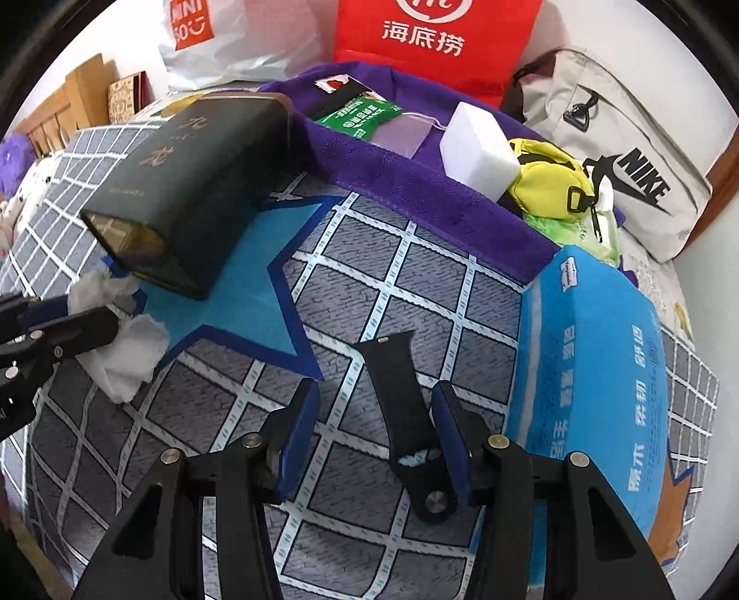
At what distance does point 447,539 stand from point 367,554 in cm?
3.7

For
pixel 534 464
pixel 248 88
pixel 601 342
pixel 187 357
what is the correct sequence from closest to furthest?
pixel 534 464
pixel 601 342
pixel 187 357
pixel 248 88

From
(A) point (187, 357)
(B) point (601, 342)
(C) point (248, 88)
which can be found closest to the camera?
(B) point (601, 342)

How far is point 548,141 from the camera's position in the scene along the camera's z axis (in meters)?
0.233

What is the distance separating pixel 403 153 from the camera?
0.198m

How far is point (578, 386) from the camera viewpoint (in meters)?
0.085

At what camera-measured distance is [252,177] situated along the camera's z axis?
0.131m

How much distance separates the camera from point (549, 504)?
5.6cm

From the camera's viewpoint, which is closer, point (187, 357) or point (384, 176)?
point (187, 357)

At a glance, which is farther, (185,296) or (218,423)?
(185,296)

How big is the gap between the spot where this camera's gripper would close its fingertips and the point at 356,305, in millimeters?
45

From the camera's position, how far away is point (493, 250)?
6.33 inches

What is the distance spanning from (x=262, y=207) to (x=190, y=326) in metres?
0.085

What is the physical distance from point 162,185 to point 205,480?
0.113 metres

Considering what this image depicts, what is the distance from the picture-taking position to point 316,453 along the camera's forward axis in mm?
110

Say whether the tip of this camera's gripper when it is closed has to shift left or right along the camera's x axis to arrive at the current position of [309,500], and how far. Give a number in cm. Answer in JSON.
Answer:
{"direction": "left", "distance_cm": 2.9}

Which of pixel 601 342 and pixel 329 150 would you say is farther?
pixel 329 150

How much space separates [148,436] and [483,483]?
13.9 cm

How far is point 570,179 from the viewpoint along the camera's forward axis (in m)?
0.142

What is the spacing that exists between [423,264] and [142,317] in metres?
0.150

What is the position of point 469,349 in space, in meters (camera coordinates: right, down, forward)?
(0.050, 0.018, 0.145)

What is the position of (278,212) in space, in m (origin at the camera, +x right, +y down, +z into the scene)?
(-0.060, -0.064, 0.162)

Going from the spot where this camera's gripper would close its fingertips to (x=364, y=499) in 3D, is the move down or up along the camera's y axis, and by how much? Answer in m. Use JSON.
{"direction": "down", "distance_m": 0.043}

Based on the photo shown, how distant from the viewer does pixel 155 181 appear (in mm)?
86

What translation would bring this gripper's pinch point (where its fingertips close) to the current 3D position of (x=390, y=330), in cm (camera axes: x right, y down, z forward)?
(0.6, -2.9, 1.3)

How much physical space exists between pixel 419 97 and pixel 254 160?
0.800 ft

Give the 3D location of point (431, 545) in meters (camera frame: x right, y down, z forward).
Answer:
(0.025, 0.105, 0.095)
